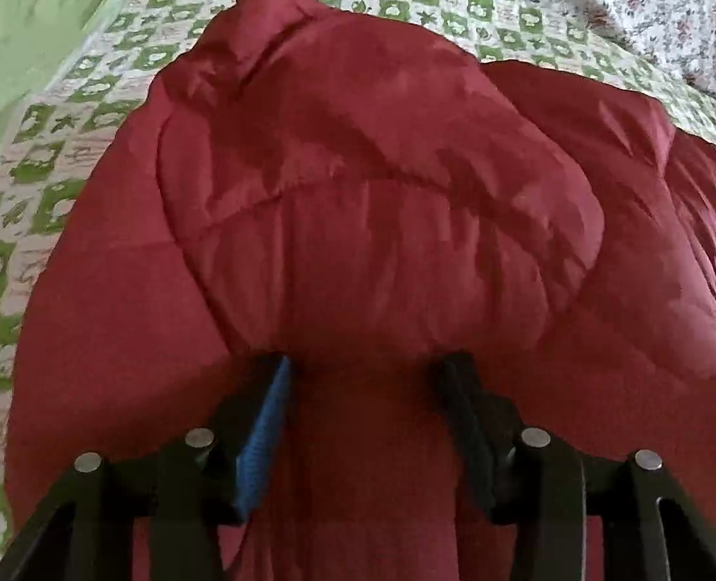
Question: Seen from the camera, which is farther off, the point at (x=58, y=139) or the puffy red quilted jacket at pixel (x=387, y=226)?
Answer: The point at (x=58, y=139).

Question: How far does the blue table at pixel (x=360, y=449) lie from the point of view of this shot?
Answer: I don't see the blue table anywhere in the frame.

